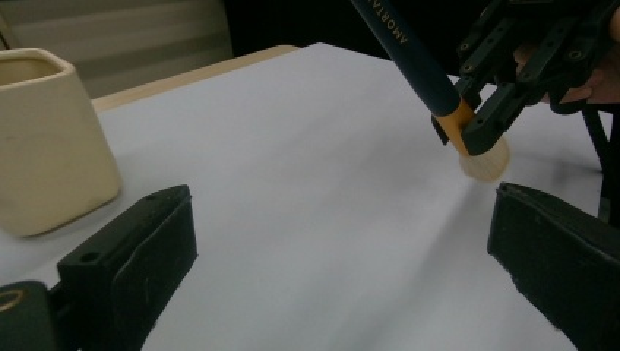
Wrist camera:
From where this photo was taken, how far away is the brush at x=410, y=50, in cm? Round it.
14 cm
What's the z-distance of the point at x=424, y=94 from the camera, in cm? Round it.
16 cm
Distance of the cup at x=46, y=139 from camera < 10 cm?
no
